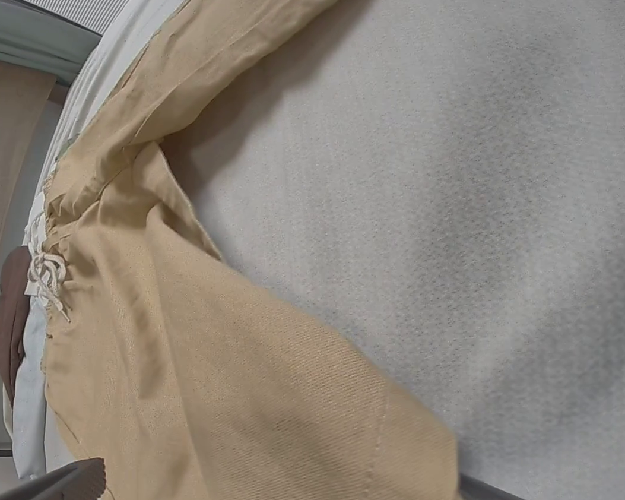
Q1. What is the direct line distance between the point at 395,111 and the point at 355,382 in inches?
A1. 3.4 in

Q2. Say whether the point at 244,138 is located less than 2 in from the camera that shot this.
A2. No

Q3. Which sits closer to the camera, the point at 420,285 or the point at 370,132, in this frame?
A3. The point at 420,285

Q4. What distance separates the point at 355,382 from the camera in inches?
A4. 2.9 in

